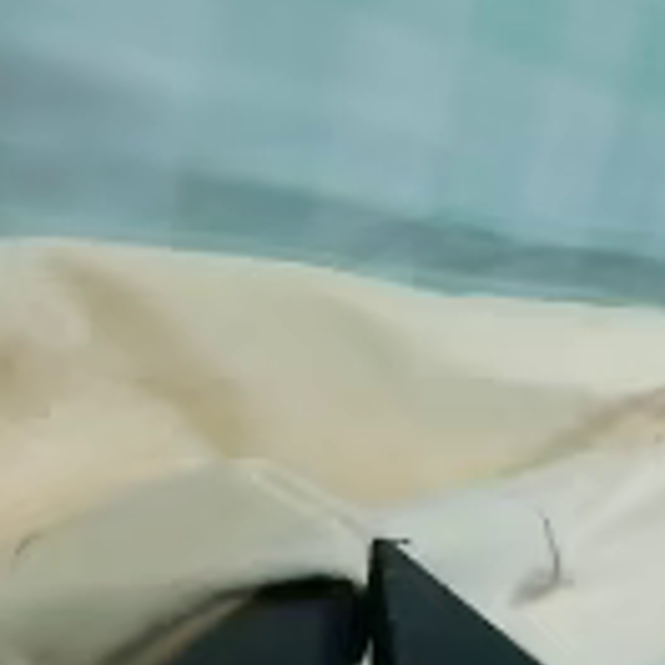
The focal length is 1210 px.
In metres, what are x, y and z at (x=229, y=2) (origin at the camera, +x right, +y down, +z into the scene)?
(-0.020, -0.064, 0.238)

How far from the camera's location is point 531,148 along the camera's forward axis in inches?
12.60

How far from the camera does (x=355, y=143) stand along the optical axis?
0.895 feet

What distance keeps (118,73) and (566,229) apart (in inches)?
6.30

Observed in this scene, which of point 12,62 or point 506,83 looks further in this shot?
point 506,83

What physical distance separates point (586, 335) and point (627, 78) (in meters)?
0.074

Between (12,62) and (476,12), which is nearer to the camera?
(12,62)

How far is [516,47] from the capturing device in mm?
304

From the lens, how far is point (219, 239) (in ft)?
0.828

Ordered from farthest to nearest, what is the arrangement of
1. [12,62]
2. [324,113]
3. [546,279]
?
1. [546,279]
2. [324,113]
3. [12,62]

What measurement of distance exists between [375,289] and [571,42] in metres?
0.090

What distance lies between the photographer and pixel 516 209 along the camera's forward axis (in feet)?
1.060

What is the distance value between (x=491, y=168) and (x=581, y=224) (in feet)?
0.163

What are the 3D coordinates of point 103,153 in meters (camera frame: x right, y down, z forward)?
(-0.042, -0.033, 0.227)

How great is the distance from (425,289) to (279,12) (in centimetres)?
8.7

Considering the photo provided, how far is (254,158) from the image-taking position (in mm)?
253

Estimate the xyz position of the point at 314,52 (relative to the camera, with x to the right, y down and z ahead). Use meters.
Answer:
(-0.004, -0.058, 0.257)

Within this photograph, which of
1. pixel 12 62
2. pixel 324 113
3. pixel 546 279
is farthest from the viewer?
pixel 546 279

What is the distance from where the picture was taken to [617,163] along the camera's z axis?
13.84 inches

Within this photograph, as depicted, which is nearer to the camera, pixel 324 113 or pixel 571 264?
pixel 324 113

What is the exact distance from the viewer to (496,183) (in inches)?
12.36

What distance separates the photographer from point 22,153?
0.215 m

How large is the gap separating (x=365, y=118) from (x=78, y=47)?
0.077 meters
